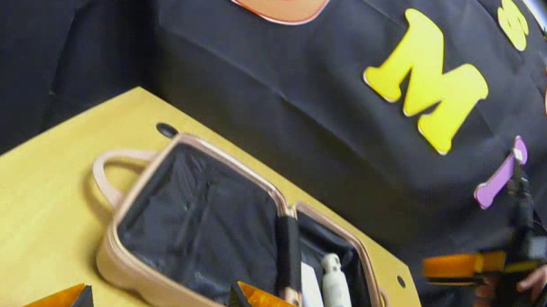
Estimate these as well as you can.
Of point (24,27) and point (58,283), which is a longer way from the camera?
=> I think point (24,27).
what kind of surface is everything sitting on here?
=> a yellowish tabletop
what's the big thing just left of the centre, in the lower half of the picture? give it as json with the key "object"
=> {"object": "open suitcase"}
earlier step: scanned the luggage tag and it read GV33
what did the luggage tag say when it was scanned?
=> the luggage tag read GV33.
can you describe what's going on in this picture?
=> a small suitcase with a dark lining lies open on a yellowish tabletop, with a white bottle in one side of it. behind it hangs a wrinkled black backdrop with colourful shapes on it, including yellow letters. orange-tipped gripper parts poke in at the bottom, and part of a hand shows at the lower right.
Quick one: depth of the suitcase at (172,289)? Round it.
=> Maybe 21 cm.
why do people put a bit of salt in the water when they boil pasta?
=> it seasons the pasta as it cooks so it doesn't taste bland.
